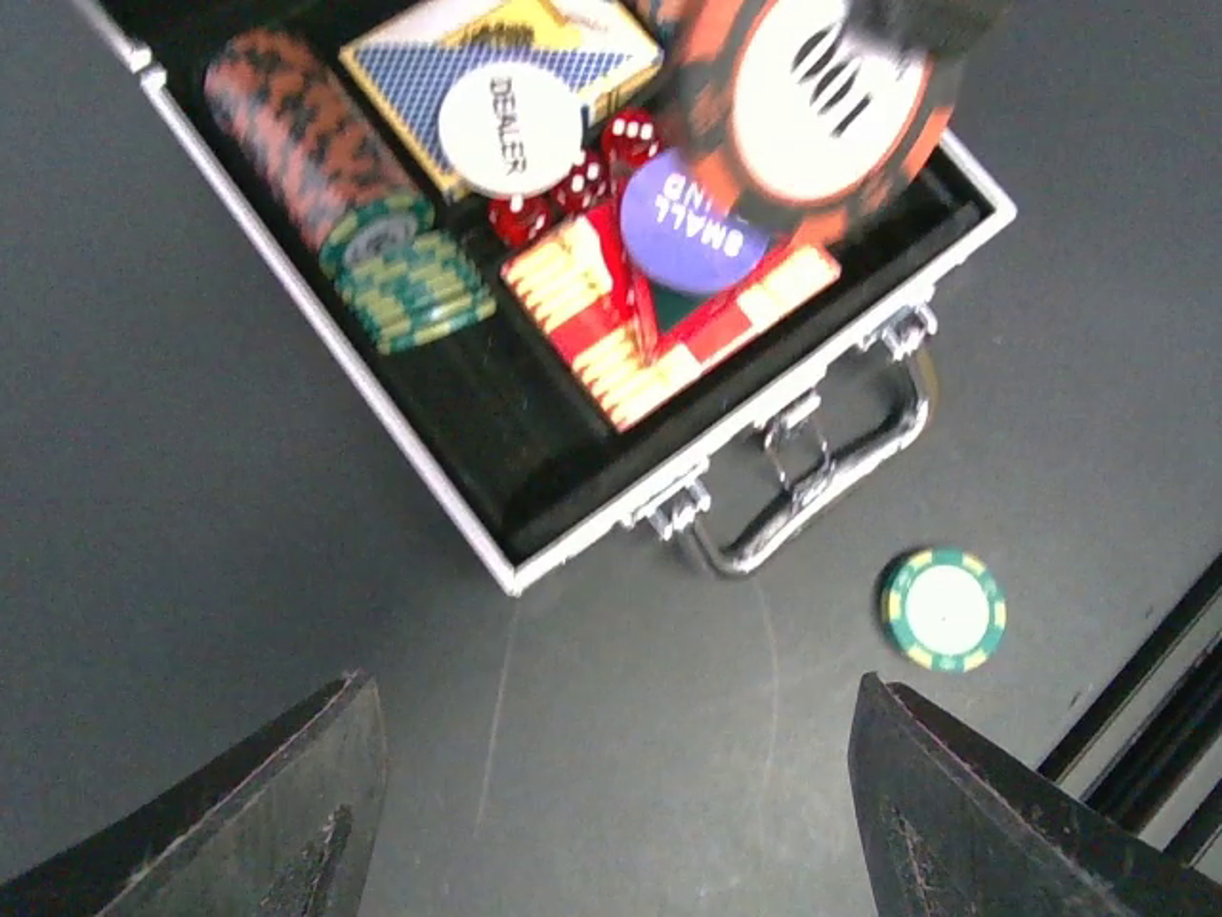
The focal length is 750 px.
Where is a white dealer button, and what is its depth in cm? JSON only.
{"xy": [506, 119], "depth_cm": 24.4}
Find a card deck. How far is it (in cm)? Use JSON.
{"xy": [424, 46], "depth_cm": 25.2}
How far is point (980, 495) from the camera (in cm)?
25.8
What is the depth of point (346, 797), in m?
0.083
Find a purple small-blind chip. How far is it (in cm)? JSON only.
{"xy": [686, 214], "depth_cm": 22.9}
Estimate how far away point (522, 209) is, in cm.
24.8
